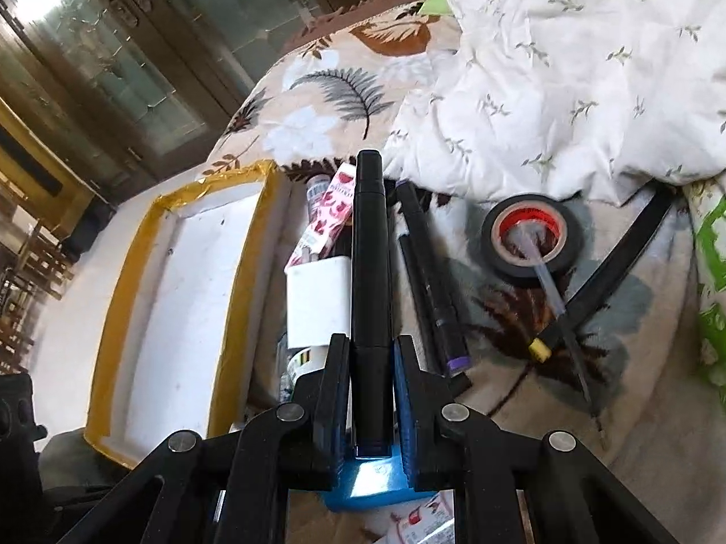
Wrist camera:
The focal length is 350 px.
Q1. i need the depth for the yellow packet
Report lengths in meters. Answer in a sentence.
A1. This photo doesn't show any yellow packet.

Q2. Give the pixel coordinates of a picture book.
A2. I don't see any picture book in this image.

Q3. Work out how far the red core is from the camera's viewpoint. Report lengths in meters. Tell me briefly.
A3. Somewhere near 0.207m.

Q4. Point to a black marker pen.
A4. (371, 290)

